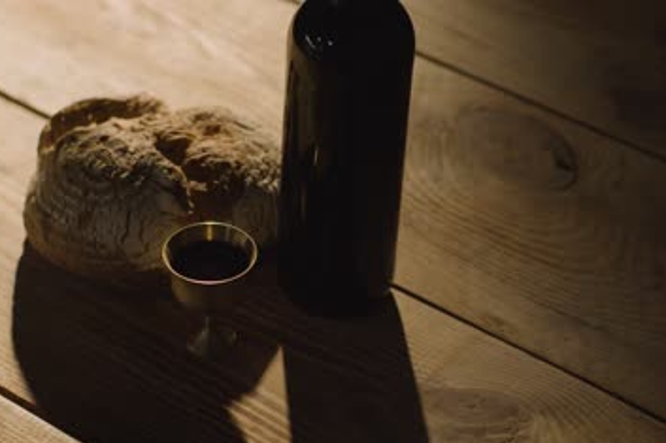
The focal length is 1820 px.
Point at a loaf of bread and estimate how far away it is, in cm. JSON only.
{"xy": [144, 181], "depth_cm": 114.0}
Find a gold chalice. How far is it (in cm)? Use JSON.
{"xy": [210, 278], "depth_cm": 111.7}
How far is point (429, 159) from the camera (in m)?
1.313
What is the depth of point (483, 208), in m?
1.276
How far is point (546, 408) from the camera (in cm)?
114.9
